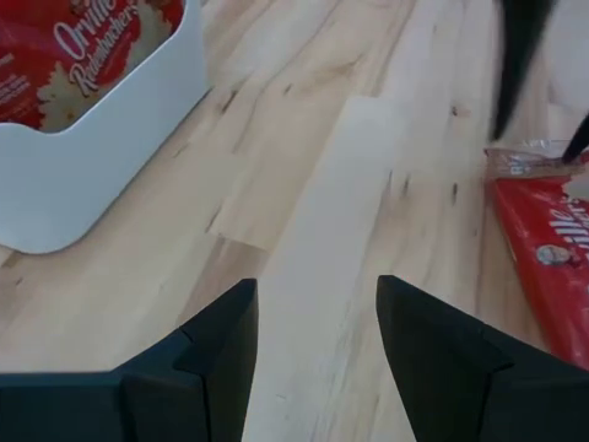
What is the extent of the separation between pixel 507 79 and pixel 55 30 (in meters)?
0.21

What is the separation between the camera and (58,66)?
17.9 centimetres

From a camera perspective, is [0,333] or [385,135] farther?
[385,135]

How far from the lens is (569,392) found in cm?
4.5

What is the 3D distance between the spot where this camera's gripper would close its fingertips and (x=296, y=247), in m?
0.09

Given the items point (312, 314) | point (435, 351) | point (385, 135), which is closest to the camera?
point (435, 351)

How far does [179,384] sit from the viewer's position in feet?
0.16

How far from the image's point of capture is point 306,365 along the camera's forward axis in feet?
0.52

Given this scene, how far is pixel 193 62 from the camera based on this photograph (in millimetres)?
264

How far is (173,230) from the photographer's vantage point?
8.30 inches

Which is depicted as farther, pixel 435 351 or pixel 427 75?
pixel 427 75

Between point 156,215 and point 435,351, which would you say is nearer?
point 435,351

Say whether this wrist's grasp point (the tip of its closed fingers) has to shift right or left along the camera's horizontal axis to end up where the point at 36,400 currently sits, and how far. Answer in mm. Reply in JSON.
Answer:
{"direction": "left", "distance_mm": 29}

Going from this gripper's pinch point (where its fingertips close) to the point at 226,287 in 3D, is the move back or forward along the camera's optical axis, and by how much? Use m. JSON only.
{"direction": "forward", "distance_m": 0.075}

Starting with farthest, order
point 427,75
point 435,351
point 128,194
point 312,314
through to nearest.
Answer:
point 427,75 → point 128,194 → point 312,314 → point 435,351

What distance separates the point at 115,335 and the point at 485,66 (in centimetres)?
31.8

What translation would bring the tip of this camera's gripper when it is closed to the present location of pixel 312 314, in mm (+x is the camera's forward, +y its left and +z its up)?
(65, -2, -21)

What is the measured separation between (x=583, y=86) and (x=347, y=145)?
18.7cm

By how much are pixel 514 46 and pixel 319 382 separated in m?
0.17

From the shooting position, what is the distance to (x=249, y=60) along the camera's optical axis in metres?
0.33

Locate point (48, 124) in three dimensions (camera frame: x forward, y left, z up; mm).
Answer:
(177, 113, 44)

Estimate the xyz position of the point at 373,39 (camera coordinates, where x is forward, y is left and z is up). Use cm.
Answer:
(34.6, -6.8, 15.6)

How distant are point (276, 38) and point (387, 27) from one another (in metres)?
0.10

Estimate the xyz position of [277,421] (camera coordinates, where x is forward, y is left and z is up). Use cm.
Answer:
(14.3, 0.6, -7.3)

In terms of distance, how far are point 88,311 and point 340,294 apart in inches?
4.51

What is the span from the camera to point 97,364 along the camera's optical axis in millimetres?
157

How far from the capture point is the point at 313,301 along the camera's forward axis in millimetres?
180
